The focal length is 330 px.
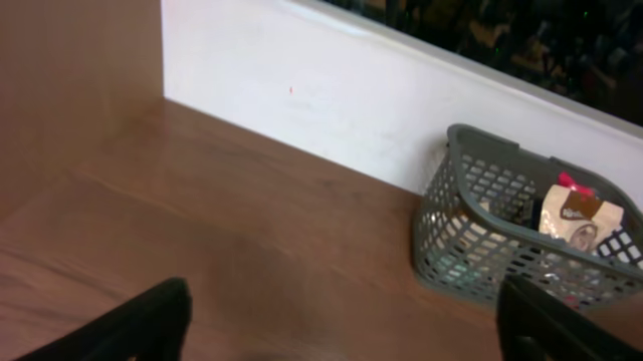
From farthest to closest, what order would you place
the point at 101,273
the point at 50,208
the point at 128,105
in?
the point at 128,105, the point at 50,208, the point at 101,273

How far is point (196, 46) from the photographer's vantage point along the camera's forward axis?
819 mm

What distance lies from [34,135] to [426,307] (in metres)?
0.815

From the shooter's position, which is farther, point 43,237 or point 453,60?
point 453,60

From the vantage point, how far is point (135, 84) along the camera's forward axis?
78.7 cm

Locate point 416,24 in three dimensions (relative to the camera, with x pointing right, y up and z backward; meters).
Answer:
(0.209, 0.353, -0.732)

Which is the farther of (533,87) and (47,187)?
(533,87)

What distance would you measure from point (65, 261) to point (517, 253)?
78.0 cm

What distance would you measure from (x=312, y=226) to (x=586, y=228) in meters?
0.573

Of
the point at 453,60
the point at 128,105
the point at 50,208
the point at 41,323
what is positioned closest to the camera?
the point at 41,323

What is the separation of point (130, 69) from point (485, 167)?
2.826ft

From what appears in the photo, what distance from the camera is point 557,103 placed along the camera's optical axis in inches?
28.55

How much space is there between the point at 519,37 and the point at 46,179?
1.041 metres

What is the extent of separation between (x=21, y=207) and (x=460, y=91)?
91.9 centimetres

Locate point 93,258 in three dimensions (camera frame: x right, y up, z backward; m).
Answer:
(-0.404, -0.137, -0.568)

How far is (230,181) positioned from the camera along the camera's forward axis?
789 millimetres

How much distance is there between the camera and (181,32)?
31.65 inches

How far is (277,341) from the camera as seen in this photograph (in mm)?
556

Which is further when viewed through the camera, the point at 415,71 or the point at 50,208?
the point at 415,71

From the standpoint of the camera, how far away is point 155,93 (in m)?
0.888

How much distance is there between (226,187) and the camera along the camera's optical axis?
77.2 centimetres

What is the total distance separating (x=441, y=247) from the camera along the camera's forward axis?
63.8 centimetres

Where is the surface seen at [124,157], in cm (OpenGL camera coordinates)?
(-46.1, 5.2, -74.7)
